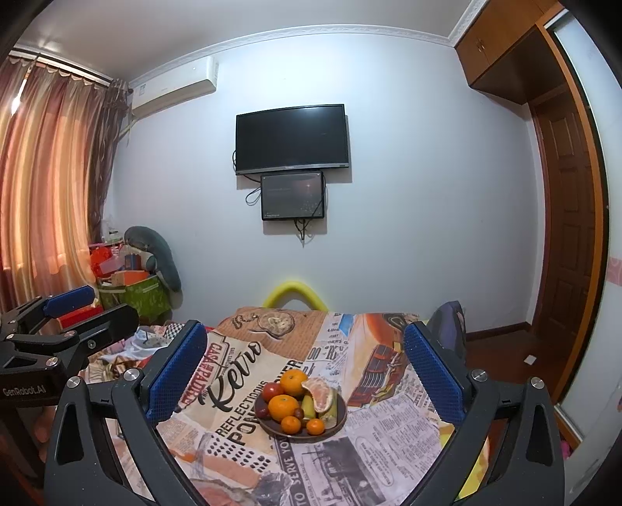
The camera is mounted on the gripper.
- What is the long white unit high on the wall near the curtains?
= It is an air conditioner.
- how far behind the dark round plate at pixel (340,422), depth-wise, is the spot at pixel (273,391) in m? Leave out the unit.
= 0.067
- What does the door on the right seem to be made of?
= It seems to be made of brown wood.
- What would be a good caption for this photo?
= A plate of fruit sits on a newspaper-print cloth between two gripper jaws in a home.
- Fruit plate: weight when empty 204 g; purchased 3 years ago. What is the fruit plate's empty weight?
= 204 g
